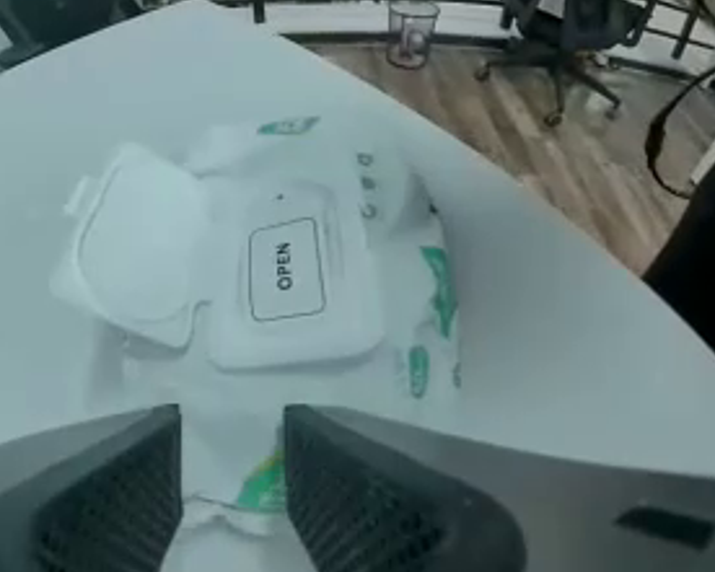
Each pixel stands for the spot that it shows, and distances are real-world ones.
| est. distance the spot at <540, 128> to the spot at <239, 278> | 180 centimeters. |
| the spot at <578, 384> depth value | 19 centimeters. |
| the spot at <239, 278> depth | 16 centimeters. |
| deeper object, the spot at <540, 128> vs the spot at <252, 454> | The spot at <540, 128>. |
